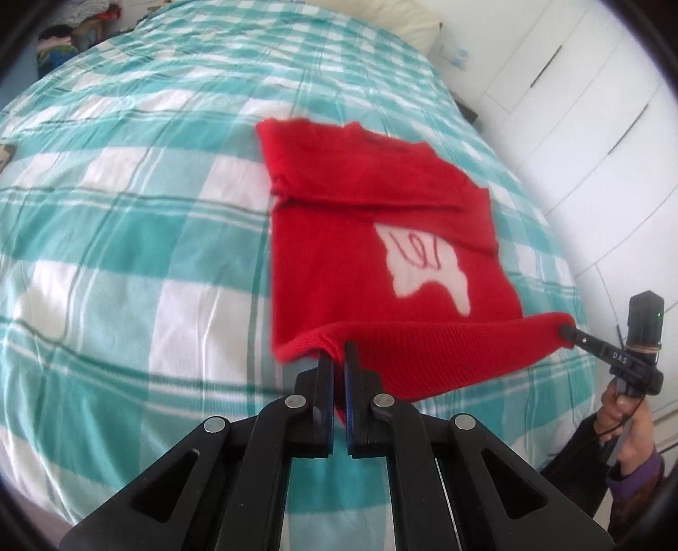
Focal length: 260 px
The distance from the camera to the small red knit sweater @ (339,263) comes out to 244 mm.
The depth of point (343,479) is 147 mm.
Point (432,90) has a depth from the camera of 867 mm.
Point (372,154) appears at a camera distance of 362 mm.
